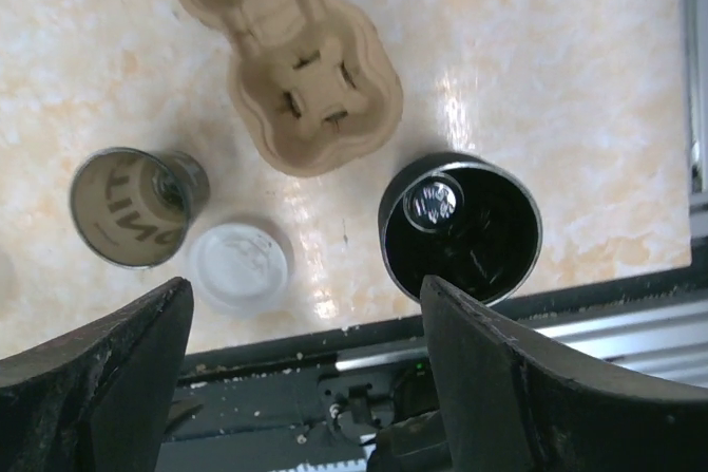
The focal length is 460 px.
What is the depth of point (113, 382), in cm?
9.0
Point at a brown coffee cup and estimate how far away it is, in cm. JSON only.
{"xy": [129, 206], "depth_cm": 38.4}
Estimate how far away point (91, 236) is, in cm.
33.3
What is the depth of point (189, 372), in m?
0.471
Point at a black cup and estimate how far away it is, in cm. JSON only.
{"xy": [460, 224], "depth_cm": 34.2}
